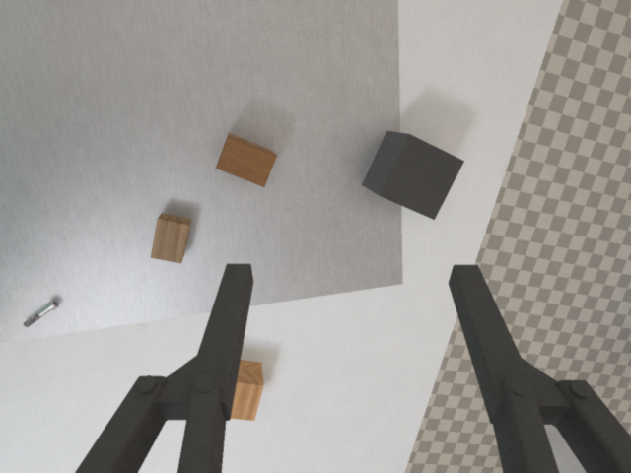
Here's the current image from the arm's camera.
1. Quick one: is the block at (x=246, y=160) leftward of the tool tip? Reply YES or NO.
YES
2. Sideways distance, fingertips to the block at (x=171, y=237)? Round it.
15 cm to the left
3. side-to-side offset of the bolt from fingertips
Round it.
27 cm to the left
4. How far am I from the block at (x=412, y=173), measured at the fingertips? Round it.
roughly 24 cm
